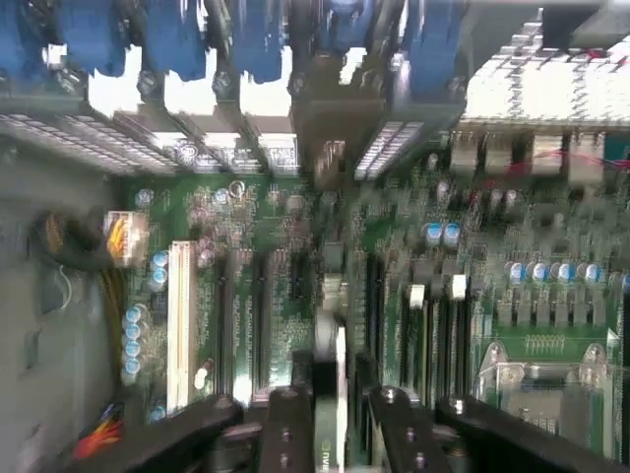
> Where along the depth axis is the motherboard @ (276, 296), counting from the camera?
The camera is 21.2 centimetres from the motherboard @ (276, 296).
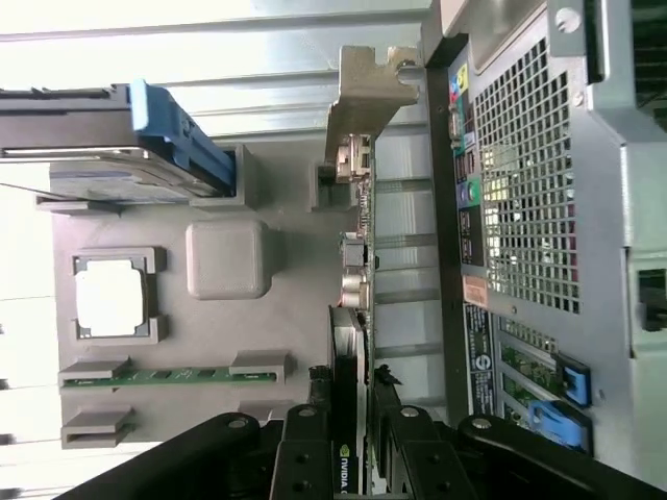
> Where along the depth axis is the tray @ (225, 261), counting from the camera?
The camera is 14.6 centimetres from the tray @ (225, 261).
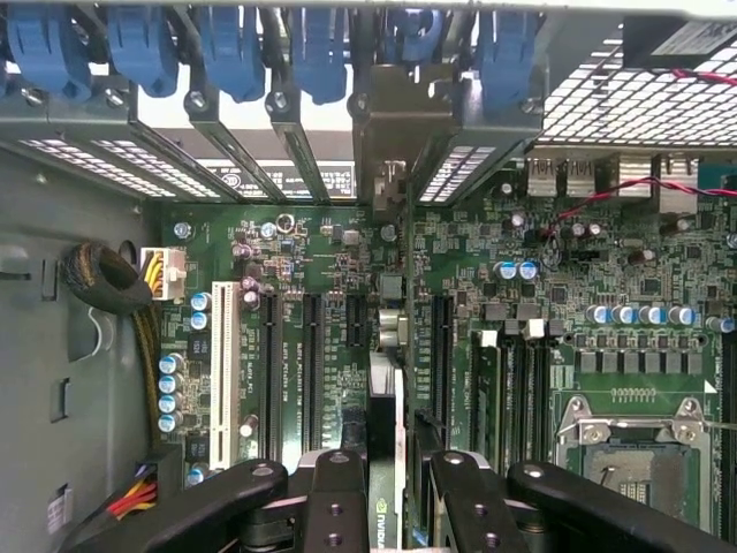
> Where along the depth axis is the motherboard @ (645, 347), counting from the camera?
The camera is 21.9 centimetres from the motherboard @ (645, 347).
